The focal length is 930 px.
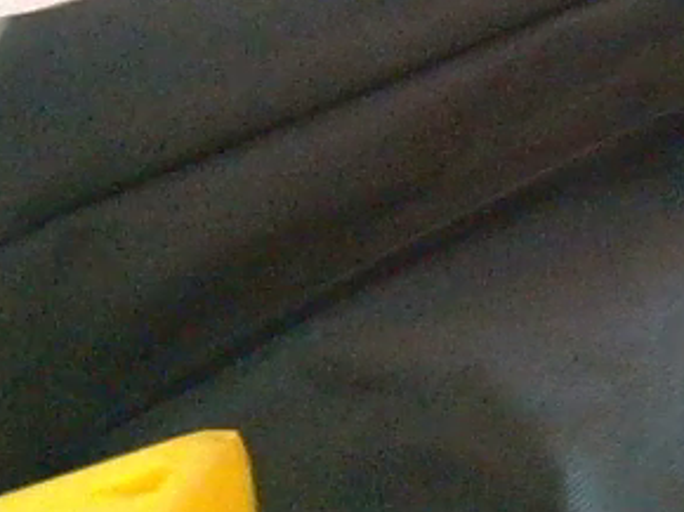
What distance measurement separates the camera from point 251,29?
0.558 feet

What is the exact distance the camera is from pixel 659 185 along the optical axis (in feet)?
0.640

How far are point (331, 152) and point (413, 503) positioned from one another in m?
0.066

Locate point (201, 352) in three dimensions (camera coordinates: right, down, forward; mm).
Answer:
(-23, 16, 166)

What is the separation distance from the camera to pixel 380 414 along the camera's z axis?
0.175 meters

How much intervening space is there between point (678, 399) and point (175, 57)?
0.398 ft

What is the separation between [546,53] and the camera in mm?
192

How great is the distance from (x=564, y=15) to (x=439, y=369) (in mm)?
82

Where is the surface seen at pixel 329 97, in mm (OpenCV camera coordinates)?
(-2, -29, 172)

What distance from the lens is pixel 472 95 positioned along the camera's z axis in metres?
0.183

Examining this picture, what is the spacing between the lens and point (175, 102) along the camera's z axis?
0.529 feet

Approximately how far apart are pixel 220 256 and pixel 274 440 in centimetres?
3.4

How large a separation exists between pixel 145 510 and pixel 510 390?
0.107 metres

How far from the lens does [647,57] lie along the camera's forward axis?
20.2cm

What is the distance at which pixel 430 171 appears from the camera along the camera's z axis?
0.180 metres

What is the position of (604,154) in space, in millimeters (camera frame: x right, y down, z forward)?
(57, -22, 195)

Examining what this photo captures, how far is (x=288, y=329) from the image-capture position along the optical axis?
0.175 m

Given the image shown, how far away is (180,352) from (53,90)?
48 millimetres
